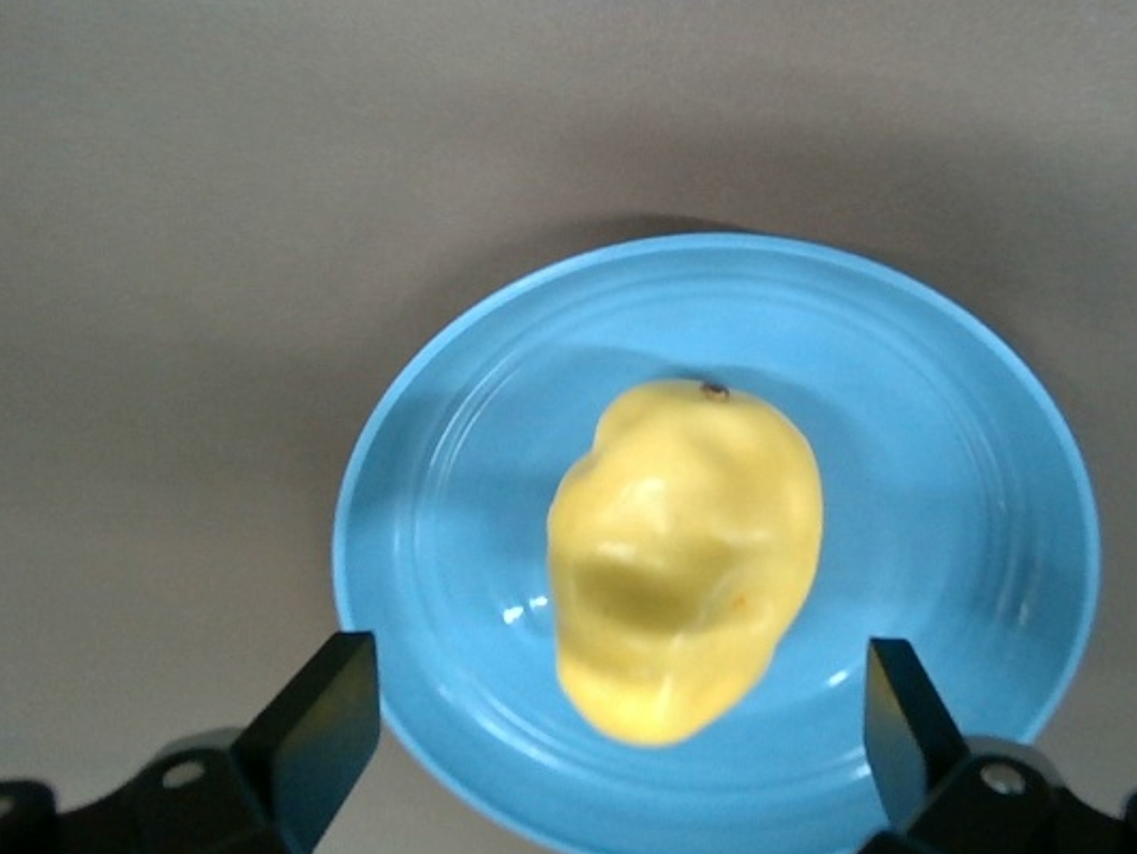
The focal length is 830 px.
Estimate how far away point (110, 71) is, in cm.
20.2
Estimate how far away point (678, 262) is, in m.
0.205
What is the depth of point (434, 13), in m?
0.197
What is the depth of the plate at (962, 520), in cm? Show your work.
True size: about 19.8 cm
Edges: (333, 549), (1097, 549)
Size in pixels = 1097 - 333 = 764 px
Depth = focal length * true size / size in pixels = 830 * 19.8 / 764 = 21.5 cm
